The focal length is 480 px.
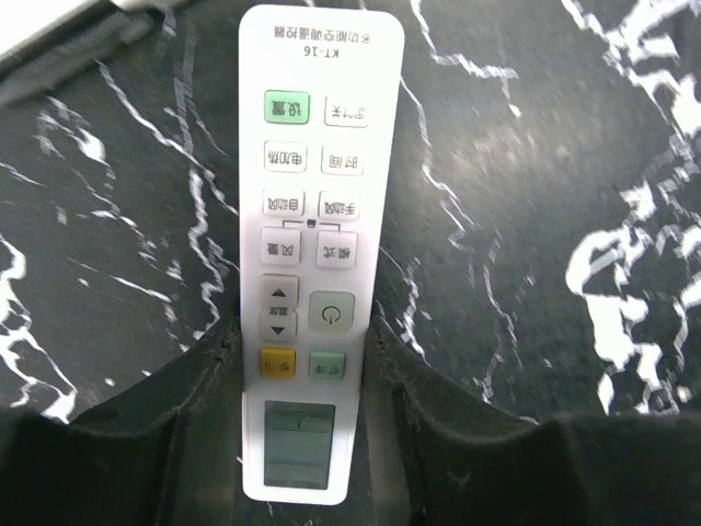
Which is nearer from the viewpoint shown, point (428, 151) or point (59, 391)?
point (428, 151)

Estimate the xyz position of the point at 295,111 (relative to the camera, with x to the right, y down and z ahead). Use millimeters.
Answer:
(-12, -33, 104)

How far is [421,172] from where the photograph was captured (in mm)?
132

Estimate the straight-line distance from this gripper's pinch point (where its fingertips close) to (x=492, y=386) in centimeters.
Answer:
6.9

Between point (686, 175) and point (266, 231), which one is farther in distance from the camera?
point (686, 175)

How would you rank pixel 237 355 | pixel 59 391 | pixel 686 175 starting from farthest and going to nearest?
1. pixel 59 391
2. pixel 686 175
3. pixel 237 355

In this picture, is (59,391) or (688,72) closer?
(688,72)

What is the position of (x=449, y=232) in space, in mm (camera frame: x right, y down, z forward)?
(28, -9, 140)

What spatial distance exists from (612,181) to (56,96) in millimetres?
152

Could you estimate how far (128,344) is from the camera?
0.497 ft

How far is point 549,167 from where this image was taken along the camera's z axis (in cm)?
13.4

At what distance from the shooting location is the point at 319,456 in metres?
0.14

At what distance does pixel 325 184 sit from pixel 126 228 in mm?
65

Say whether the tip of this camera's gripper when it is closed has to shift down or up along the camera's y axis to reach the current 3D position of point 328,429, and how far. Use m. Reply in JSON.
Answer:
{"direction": "down", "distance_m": 0.030}

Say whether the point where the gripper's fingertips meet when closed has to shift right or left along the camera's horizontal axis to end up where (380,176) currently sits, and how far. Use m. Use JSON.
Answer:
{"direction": "right", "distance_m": 0.022}

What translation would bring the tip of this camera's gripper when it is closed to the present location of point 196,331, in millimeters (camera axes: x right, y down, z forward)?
(-35, 3, 2)

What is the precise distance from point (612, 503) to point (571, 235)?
123 millimetres

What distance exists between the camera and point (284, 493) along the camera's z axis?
5.88 inches

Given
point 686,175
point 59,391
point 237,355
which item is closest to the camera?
point 237,355

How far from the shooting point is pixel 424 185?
0.439ft

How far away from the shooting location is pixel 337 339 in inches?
5.04

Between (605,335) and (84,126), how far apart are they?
0.17 meters

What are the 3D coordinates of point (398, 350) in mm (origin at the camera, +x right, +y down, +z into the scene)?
(11, 20, 110)

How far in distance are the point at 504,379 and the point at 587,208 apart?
0.06 m

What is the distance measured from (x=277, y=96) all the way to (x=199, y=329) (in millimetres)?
82

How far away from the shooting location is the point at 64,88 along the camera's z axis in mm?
117

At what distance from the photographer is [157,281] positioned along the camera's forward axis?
14.2 cm
